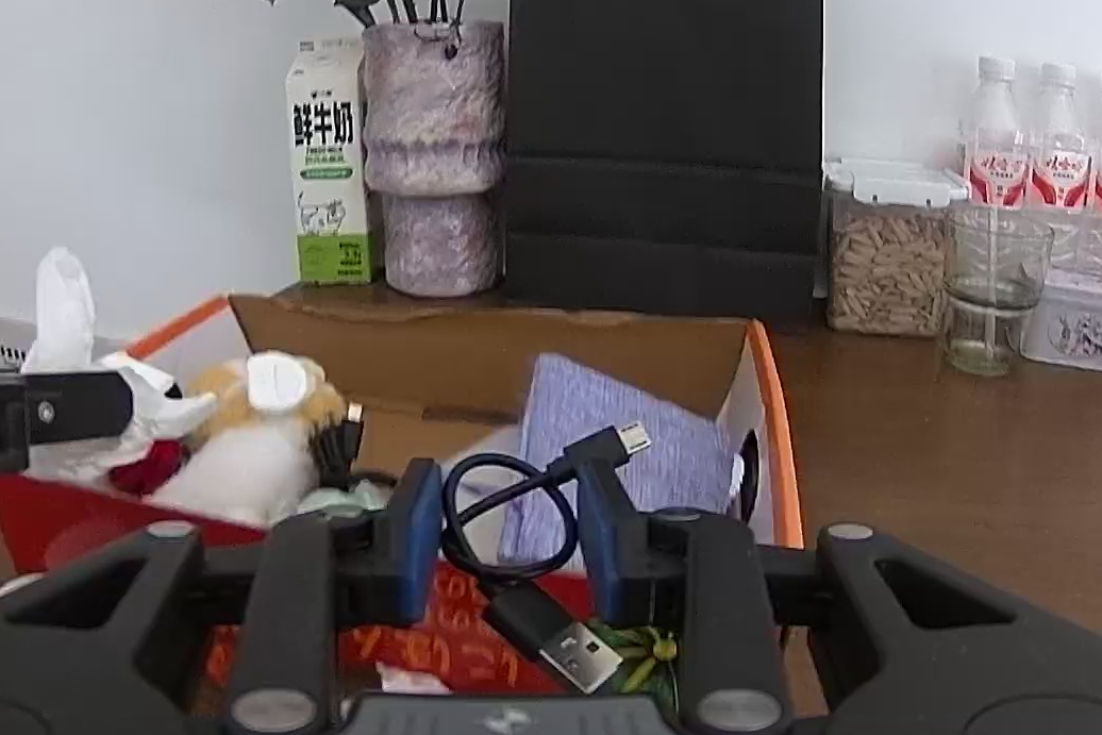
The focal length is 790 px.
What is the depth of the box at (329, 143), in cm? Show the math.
Physical size ≈ 23.3 cm
Edge pixels: (322, 40), (340, 283)
Size in pixels = √((340 − 322)² + (283 − 40)²) = 244 px
Distance = focal length × physical size / size in pixels = 790 × 23.3 / 244 = 75.4 cm
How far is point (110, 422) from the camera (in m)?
0.153
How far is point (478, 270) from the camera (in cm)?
71.4
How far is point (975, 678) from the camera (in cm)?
5.3
